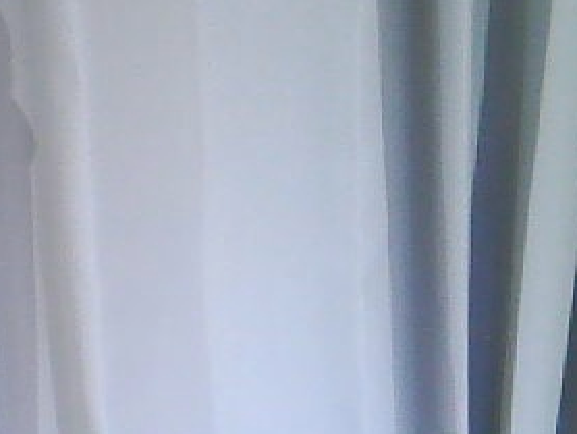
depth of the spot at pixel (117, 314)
73.0 cm
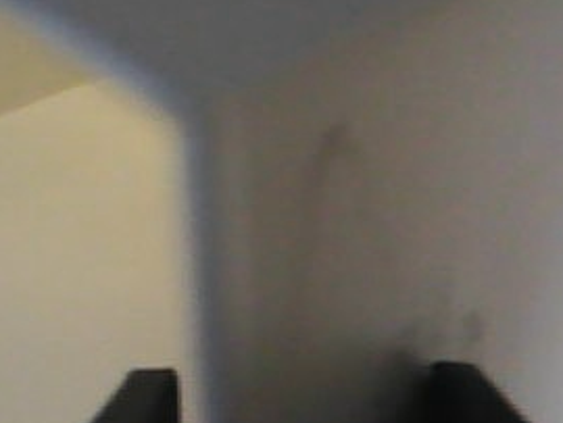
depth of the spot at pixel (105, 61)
7.2 cm
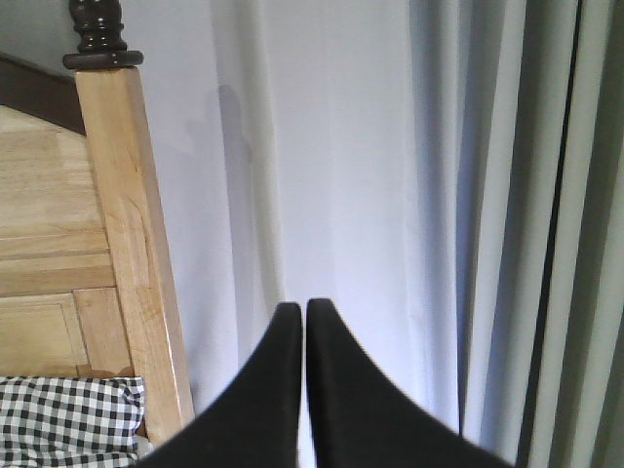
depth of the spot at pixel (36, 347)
72.2 cm
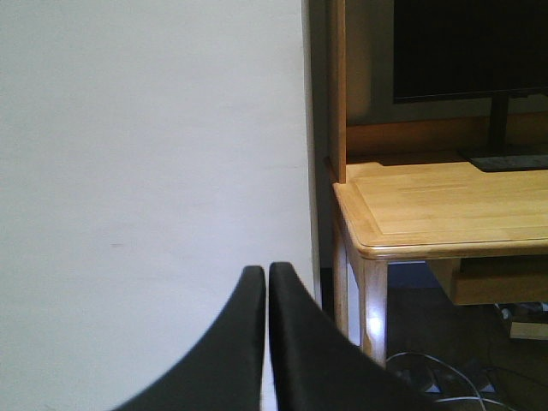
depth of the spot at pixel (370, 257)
62.2 cm
